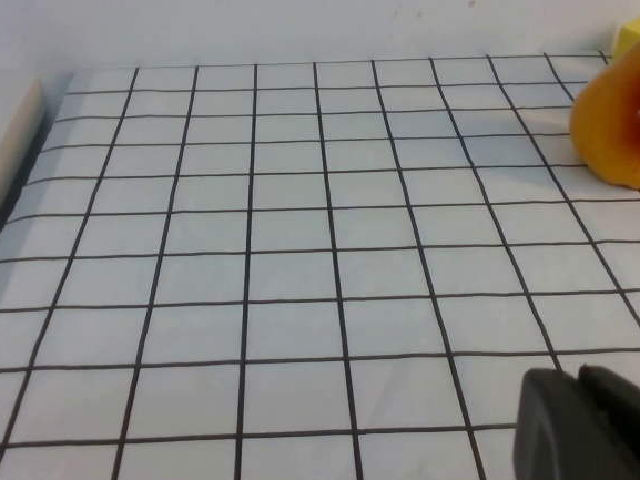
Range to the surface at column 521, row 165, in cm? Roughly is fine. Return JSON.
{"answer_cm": 46}
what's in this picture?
a mostly empty white surface with a black grid, with a rounded orange object partly in view at the upper right and dark gripper fingers at the lower right.
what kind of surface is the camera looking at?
a white surface with black grid lines
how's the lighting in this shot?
it's fairly bright and even, with soft shading.
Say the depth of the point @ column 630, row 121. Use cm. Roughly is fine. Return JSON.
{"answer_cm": 40}
